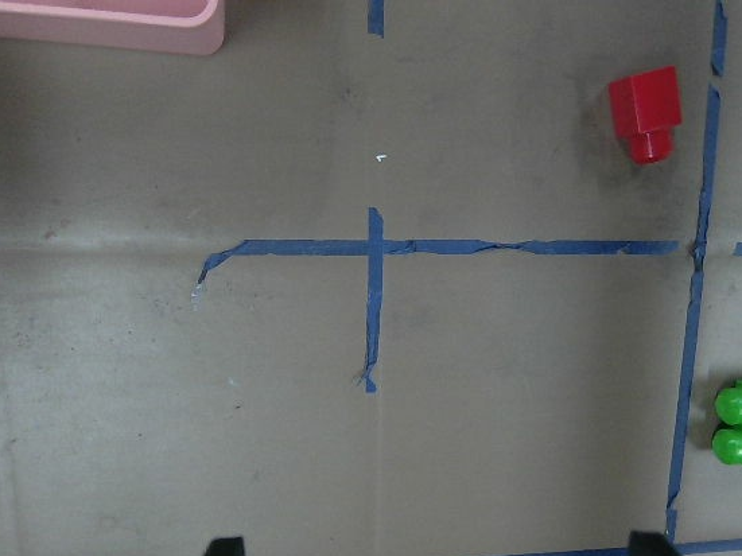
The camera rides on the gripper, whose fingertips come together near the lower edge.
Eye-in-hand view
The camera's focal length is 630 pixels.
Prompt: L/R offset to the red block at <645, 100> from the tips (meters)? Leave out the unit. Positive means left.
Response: -0.151

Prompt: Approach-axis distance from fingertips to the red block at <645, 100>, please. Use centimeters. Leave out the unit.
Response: 25.6

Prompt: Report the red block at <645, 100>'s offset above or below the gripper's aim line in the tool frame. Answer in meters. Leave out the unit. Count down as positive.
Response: -0.171

